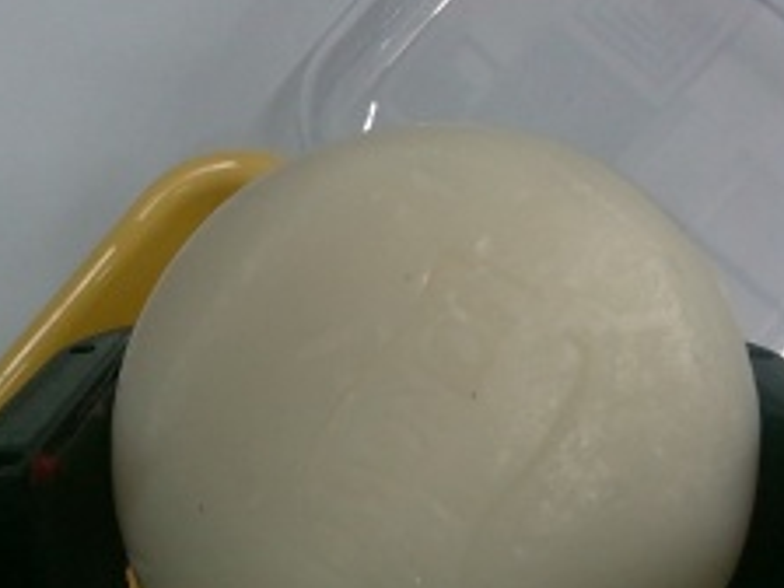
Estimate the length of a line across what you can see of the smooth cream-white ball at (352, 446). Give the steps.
Real size ≈ 6.2 cm
Edge pixels: (117, 446), (754, 446)
Apparent size = 754 - 117 = 637 px
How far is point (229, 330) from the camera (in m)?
0.071
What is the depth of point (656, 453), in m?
0.068
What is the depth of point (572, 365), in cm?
6.7
